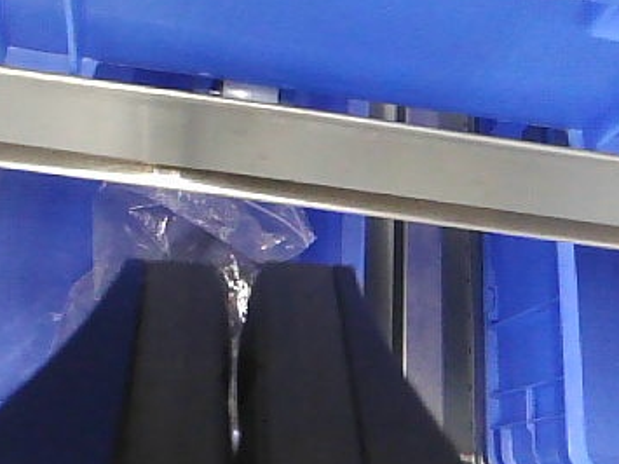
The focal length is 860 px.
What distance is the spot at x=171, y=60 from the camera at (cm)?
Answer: 30.2cm.
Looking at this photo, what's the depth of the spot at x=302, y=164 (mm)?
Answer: 361mm.
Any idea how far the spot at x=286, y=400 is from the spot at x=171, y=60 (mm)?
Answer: 230mm.
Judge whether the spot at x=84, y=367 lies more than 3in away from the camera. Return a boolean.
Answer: True
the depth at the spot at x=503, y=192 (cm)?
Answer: 37.7cm.
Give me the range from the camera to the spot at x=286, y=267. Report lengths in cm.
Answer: 11.7cm.
